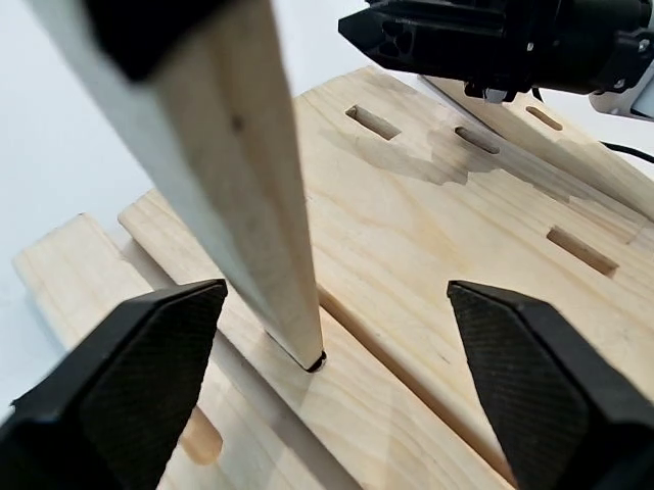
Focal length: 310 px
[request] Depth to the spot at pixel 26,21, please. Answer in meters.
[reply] 0.276 meters
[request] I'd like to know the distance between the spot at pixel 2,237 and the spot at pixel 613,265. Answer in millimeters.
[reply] 311 millimeters
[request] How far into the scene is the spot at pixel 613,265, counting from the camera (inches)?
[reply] 6.1 inches
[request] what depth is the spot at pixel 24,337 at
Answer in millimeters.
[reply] 132 millimeters
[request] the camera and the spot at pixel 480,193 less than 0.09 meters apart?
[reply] no
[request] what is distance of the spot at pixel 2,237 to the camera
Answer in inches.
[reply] 6.2 inches
